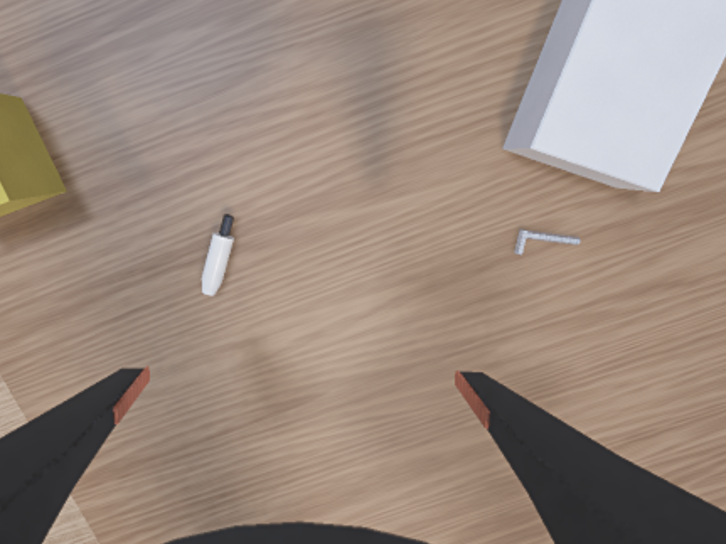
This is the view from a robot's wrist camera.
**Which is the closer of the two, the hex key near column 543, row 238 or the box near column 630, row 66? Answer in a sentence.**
Looking at the hex key near column 543, row 238 and the box near column 630, row 66, what sits nearer the lens is the box.

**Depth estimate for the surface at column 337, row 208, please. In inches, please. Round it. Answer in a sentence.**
The depth of the surface at column 337, row 208 is 9 inches.

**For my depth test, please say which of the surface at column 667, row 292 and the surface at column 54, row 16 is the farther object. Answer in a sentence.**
In terms of distance to the camera, between the surface at column 667, row 292 and the surface at column 54, row 16 the larger belongs to the surface at column 667, row 292.

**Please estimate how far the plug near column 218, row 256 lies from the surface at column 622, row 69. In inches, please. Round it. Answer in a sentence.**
The plug near column 218, row 256 and the surface at column 622, row 69 are 8 inches apart.

